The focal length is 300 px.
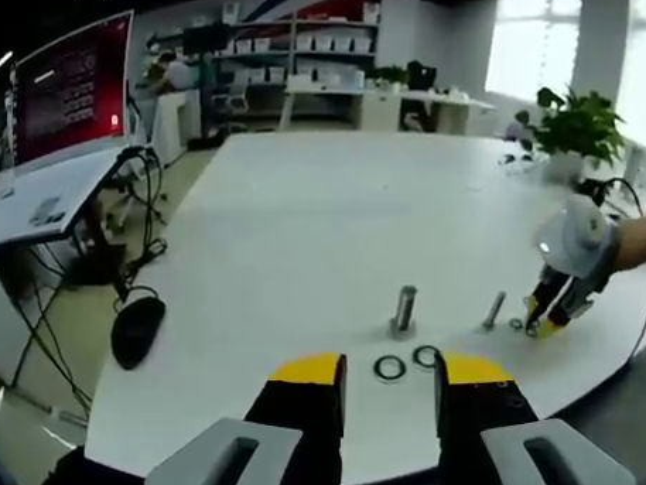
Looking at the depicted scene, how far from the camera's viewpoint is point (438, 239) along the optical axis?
515mm

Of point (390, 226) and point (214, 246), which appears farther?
point (390, 226)

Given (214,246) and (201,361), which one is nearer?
(201,361)

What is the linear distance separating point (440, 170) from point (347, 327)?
65.5 cm

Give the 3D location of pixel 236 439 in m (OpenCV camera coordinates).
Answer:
(-0.024, 0.049, 0.062)

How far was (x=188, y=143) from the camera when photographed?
3.704m

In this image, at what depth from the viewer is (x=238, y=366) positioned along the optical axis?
31.2 centimetres

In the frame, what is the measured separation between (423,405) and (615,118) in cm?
107.4

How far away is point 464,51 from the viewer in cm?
398.0

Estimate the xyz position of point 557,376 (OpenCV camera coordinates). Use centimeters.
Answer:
(26.9, 17.2, 25.3)

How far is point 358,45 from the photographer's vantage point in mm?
4497

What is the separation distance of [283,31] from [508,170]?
5150 millimetres

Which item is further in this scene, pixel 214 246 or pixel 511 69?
pixel 511 69

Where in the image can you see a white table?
(267, 217)

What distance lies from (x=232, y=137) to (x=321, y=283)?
93.2cm

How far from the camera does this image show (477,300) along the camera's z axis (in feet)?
1.256

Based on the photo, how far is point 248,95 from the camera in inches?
185.92

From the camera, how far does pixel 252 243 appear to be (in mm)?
514

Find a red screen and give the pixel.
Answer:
(72, 89)
